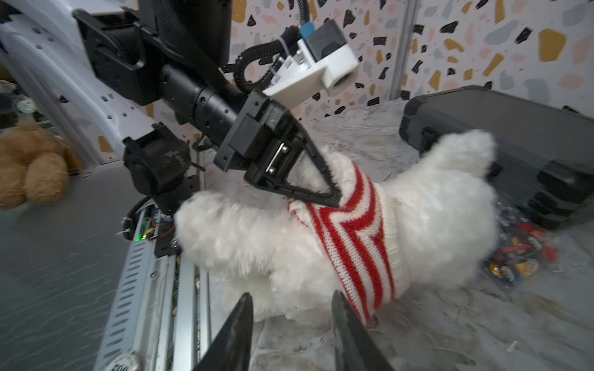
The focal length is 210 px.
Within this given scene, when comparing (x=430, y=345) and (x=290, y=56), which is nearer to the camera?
(x=290, y=56)

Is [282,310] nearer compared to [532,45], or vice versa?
[282,310]

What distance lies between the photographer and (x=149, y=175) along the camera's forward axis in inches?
12.28

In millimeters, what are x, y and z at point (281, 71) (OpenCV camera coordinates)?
(-10, -97, 194)

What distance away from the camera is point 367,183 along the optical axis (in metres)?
0.175

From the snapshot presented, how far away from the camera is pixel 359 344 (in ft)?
0.213

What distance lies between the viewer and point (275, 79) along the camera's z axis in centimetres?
19.7

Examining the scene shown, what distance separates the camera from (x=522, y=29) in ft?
1.514

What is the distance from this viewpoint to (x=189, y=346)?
0.246 m

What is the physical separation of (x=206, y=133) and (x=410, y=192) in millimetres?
193

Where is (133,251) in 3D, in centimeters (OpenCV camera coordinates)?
(-26.7, 10.8, 35.2)

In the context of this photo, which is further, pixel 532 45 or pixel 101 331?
pixel 532 45

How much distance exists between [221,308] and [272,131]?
23.5cm

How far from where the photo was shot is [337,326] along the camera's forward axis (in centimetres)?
8.8

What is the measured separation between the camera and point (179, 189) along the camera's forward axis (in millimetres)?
375

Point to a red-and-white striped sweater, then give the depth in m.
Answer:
(353,244), 0.157 m

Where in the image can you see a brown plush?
[28, 167]

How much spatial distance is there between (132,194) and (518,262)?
0.679 meters

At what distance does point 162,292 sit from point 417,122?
0.574 metres
